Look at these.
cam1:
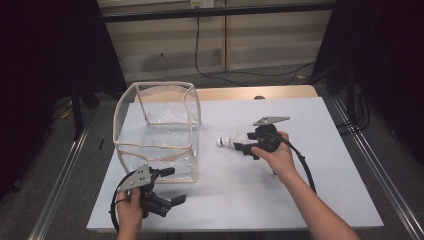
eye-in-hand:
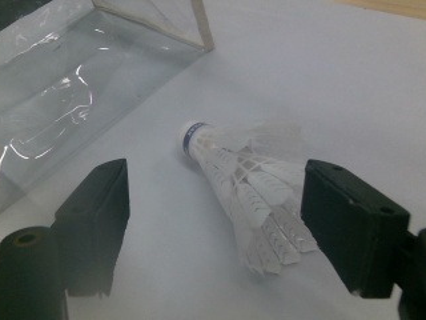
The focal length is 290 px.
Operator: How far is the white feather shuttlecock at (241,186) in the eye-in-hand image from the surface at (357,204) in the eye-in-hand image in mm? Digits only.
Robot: 69
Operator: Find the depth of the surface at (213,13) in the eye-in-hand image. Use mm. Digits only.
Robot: 320
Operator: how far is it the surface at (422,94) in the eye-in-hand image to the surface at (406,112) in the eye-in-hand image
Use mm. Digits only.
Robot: 22
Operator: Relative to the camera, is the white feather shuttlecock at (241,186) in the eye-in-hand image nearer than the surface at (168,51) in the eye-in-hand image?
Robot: yes
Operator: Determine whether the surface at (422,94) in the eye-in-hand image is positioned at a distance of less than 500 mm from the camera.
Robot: yes
